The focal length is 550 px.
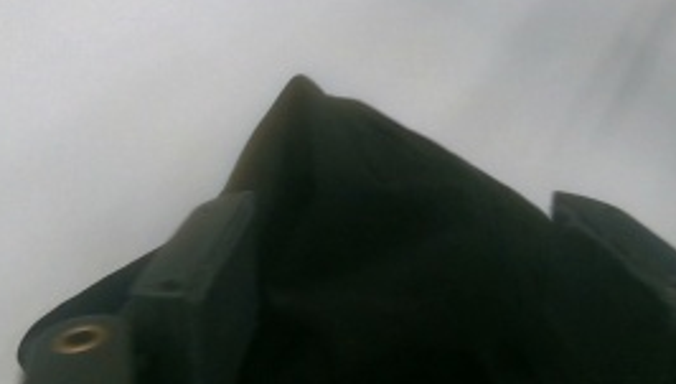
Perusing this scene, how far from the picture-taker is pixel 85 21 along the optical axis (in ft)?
0.997

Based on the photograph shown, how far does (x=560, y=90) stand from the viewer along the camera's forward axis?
312 millimetres

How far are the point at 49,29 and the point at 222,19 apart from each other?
9.1 cm

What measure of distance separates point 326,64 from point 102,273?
157 millimetres

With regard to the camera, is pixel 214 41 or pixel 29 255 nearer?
pixel 29 255

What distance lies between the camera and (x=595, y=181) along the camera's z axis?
27.8 cm

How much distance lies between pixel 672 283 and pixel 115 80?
0.895ft

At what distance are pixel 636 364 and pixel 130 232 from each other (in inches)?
8.21

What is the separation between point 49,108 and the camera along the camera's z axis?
10.59 inches

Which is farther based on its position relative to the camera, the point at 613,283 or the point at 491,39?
the point at 491,39

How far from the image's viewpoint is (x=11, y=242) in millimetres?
229

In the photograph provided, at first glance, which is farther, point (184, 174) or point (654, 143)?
point (654, 143)

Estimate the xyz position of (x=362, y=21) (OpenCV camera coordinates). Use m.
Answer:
(0.014, -0.100, 0.326)

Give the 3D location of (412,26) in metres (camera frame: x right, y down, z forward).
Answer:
(0.045, -0.098, 0.329)

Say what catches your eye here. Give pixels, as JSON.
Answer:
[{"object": "cloth", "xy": [367, 189]}]

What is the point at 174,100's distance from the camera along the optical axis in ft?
0.917

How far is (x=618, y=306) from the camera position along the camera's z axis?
7.6 centimetres

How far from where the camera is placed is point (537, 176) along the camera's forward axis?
275mm
